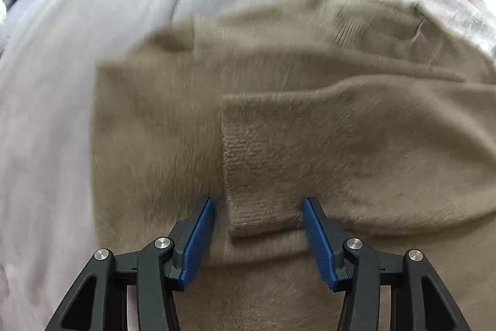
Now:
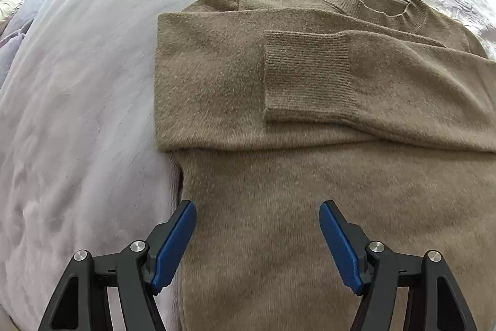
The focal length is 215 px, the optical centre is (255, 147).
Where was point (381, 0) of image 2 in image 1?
[389, 21]
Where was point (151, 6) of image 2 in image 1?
[98, 46]
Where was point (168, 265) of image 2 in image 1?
on the gripper
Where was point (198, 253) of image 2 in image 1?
out of view
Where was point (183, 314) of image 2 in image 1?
out of view
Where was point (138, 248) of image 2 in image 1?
on the gripper
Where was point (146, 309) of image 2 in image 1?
on the gripper
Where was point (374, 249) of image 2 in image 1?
on the gripper
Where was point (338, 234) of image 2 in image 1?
on the gripper
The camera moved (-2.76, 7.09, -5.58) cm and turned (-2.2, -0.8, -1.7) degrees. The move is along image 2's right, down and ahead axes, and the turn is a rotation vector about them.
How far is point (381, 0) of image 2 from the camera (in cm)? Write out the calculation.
Match in image 1: (389, 21)
Lens distortion: too large to triangulate
Depth by eye: about 20.6 cm
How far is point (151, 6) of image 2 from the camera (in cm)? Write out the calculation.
Match in image 1: (98, 46)
Lens distortion: too large to triangulate
Depth by eye: about 23.0 cm
